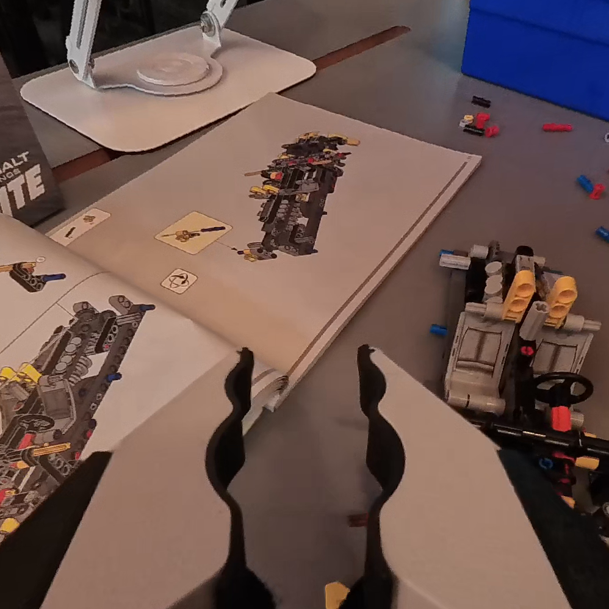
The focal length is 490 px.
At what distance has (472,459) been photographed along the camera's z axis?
8.7cm

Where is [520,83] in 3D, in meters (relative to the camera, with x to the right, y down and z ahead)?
(0.193, -0.189, 0.482)

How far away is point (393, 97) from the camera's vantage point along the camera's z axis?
477 mm

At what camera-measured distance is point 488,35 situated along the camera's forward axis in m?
0.481

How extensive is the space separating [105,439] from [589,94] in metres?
0.465

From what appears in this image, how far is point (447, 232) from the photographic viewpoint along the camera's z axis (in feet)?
1.092

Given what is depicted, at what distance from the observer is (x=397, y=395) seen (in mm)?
109

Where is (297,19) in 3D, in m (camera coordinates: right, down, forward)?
(-0.007, -0.301, 0.613)

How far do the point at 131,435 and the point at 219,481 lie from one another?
0.067 feet

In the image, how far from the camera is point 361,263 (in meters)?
0.304

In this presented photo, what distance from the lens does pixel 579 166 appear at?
397 millimetres

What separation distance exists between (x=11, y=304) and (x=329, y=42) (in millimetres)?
447

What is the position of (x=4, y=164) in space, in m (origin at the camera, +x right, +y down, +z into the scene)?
(-0.170, -0.074, 0.302)

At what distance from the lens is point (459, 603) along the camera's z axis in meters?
0.060

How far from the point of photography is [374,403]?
0.124 metres
